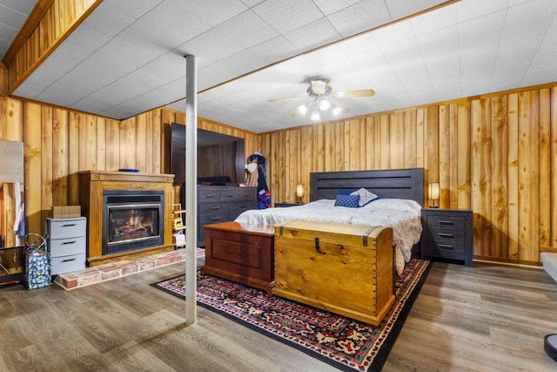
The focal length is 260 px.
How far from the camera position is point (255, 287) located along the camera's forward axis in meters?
2.69

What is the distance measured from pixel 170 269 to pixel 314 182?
327cm

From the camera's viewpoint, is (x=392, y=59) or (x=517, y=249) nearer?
(x=392, y=59)

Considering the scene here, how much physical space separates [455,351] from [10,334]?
3.16 m

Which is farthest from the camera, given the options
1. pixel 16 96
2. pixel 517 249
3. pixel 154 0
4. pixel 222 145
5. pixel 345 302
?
pixel 222 145

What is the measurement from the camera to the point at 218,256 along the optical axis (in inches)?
121

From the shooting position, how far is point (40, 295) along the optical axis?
2641 millimetres

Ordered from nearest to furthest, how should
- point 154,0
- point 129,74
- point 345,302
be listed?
point 154,0 → point 345,302 → point 129,74

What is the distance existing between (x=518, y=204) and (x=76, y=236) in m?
5.99

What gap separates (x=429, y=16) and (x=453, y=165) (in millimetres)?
2799

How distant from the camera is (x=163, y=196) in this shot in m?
4.11

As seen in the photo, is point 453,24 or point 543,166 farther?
point 543,166

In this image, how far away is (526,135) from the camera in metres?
3.74

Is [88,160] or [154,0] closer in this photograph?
[154,0]

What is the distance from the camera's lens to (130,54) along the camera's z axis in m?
2.17

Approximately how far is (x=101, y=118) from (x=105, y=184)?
114 centimetres

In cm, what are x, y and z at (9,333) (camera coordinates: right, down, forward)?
(-201, 110, 195)

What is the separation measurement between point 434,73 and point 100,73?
150 inches

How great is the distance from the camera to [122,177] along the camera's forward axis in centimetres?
362

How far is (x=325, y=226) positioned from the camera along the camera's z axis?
2.39 metres

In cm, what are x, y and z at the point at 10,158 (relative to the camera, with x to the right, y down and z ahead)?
(-310, -31, 303)

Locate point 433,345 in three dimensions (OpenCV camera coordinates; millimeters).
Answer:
(1057, 1084, 1778)

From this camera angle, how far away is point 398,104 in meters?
4.45
